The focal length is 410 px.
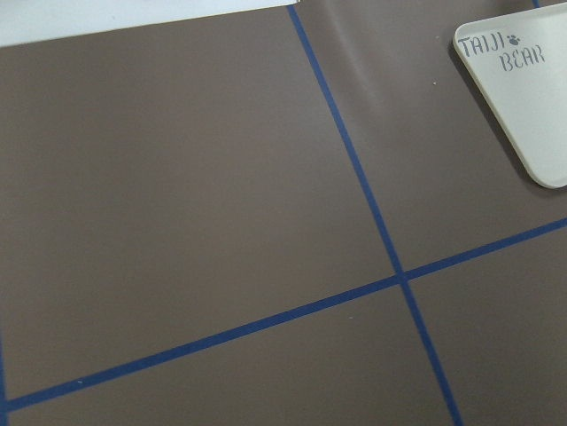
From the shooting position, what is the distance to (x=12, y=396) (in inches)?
14.23

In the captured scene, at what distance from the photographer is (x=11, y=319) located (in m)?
0.38

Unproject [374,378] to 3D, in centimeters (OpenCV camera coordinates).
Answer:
(9.2, 16.6, 41.9)

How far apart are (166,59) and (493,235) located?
0.45 meters

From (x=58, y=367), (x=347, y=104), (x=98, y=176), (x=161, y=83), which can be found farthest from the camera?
(x=347, y=104)

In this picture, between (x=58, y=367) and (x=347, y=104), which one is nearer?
(x=58, y=367)

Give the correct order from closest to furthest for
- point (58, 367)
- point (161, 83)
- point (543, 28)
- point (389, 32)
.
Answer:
1. point (58, 367)
2. point (161, 83)
3. point (389, 32)
4. point (543, 28)

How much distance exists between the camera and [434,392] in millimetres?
425

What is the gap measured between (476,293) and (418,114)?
234 mm

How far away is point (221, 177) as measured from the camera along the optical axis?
1.519 feet

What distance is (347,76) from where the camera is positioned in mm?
538

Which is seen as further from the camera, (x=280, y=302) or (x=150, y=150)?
(x=150, y=150)

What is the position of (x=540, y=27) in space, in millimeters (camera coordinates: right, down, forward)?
(395, -288, 629)

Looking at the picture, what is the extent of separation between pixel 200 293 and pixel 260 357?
0.285 ft

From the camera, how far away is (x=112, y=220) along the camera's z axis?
1.400 feet

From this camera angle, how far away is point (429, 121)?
537mm

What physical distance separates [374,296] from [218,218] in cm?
18.9

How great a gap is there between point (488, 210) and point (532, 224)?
0.06 m

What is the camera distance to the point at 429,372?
431 millimetres

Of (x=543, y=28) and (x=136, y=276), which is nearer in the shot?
(x=136, y=276)

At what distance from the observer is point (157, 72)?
49.3cm

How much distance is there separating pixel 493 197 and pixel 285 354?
0.32 metres

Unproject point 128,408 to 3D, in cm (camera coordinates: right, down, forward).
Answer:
(-14.1, 17.6, 37.4)
